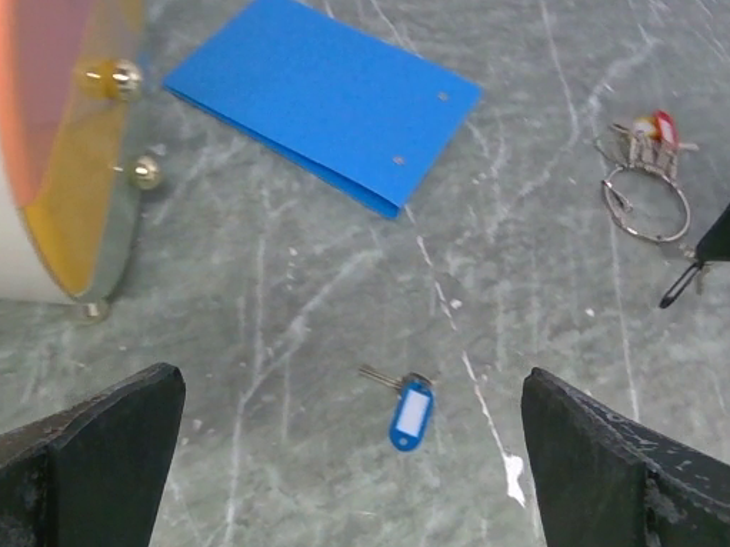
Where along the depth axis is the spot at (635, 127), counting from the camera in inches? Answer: Its depth is about 23.5 in.
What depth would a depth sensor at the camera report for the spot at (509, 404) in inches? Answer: Roughly 17.1 in from the viewpoint.
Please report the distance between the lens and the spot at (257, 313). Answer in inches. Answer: It's roughly 17.1 in from the lens.
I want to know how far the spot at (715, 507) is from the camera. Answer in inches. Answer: I'd estimate 2.6 in.
